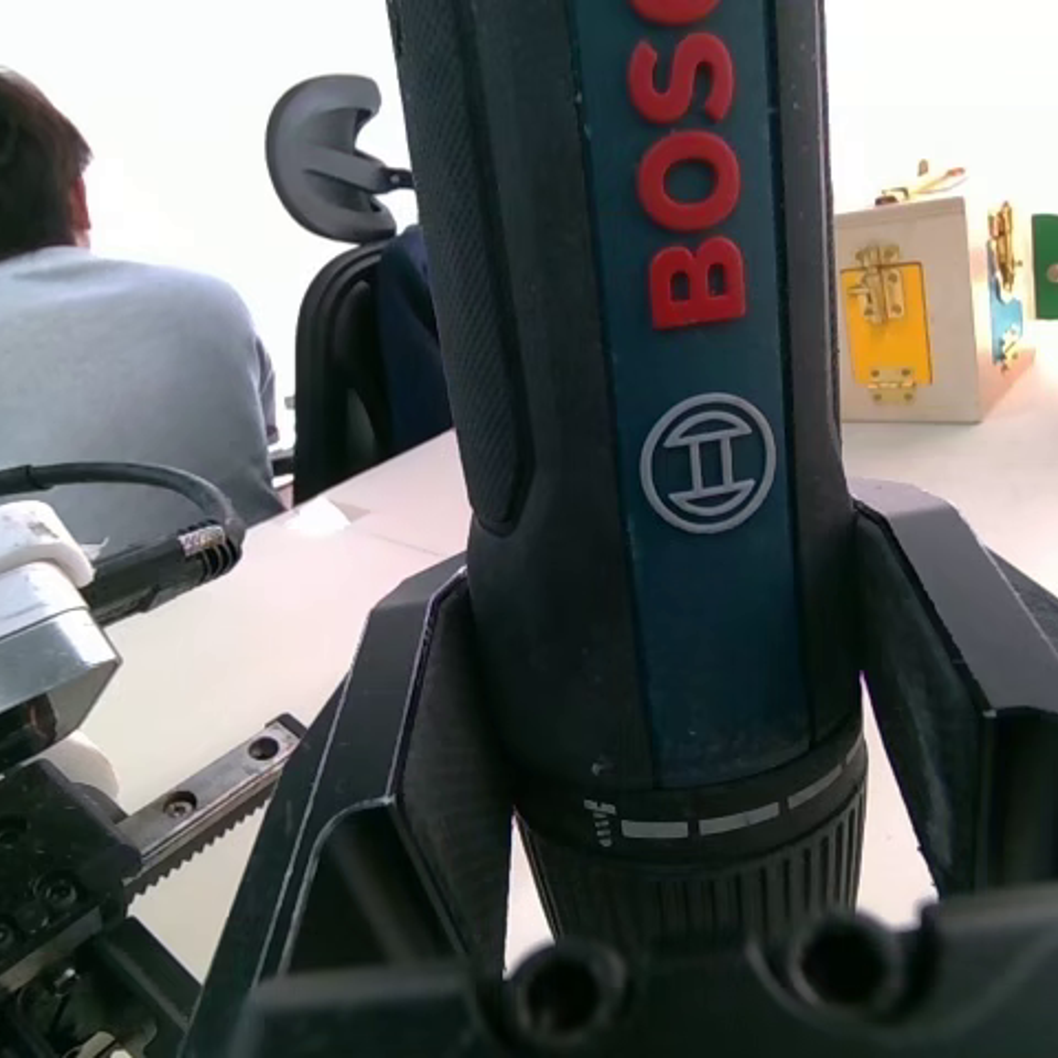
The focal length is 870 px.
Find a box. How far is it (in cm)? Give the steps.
Pixel: (937, 309)
Edge pixels: (933, 199), (939, 422)
Size in pixels = √((939 − 933)² + (422 − 199)²) = 223 px
Real size ≈ 12.8 cm
Distance = focal length × real size / size in pixels = 870 × 12.8 / 223 = 49.9 cm
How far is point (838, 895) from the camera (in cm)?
9.1
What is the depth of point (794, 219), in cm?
6.7
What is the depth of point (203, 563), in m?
0.144
